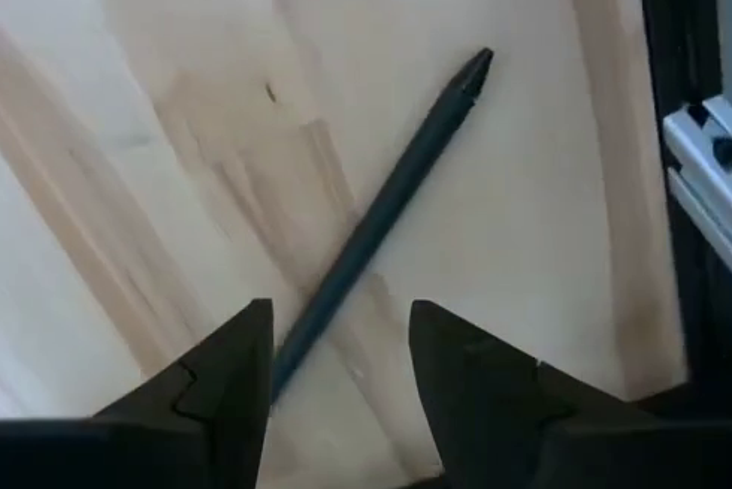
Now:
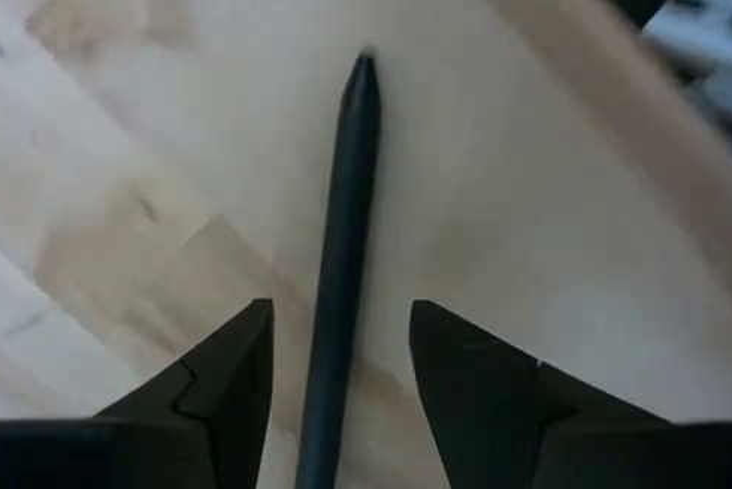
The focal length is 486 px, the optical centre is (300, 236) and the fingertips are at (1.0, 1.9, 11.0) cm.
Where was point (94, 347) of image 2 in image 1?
[181, 180]
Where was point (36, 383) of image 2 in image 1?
[128, 195]
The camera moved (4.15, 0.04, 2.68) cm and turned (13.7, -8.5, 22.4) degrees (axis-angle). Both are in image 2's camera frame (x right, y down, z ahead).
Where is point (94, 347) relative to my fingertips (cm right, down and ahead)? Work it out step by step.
In image 1: (181, 180)
Lens distortion: small
With the camera's turn undone = (181, 180) rotated by (-13.7, 8.5, -22.4) degrees = (263, 329)
Shift in x = 263 - 94 = 169 px
Pixels from centre = 263 - 300 = -37 px
Depth = (focal length * move right - pixels from centre * move ahead) / shift = (486 * 4.15 - (-37) * 2.68) / 169 = (2016.9 - (-99.16)) / 169 = 2116.06 / 169 = 12.5 cm
Right of the camera = (x - centre x) * depth / focal length = (94 - 300) * 12.5 / 486 = -5.3 cm
Down from the camera = (y - centre y) * depth / focal length = (347 - 236) * 12.5 / 486 = 2.9 cm
Offset = (right, down, depth) - fingertips = (-5.3, 2.9, 12.5) - (1.0, 1.9, 11.0) = (-6.3, 1.0, 1.5) cm
Between the fingers? no
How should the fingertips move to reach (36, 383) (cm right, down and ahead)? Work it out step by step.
In image 1: (128, 195)
Lens distortion: small
With the camera's turn undone = (128, 195) rotated by (-13.7, 8.5, -22.4) degrees = (221, 363)
Shift in x = 221 - 36 = 185 px
Pixels from centre = 221 - 300 = -79 px
Depth = (focal length * move right - pixels from centre * move ahead) / shift = (486 * 4.15 - (-79) * 2.68) / 185 = (2016.9 - (-211.72)) / 185 = 2228.62 / 185 = 12.0 cm
Right of the camera = (x - centre x) * depth / focal length = (36 - 300) * 12.0 / 486 = -6.5 cm
Down from the camera = (y - centre y) * depth / focal length = (383 - 236) * 12.0 / 486 = 3.6 cm
Offset = (right, down, depth) - fingertips = (-6.5, 3.6, 12.0) - (1.0, 1.9, 11.0) = (-7.5, 1.7, 1.0) cm
Between the fingers? no
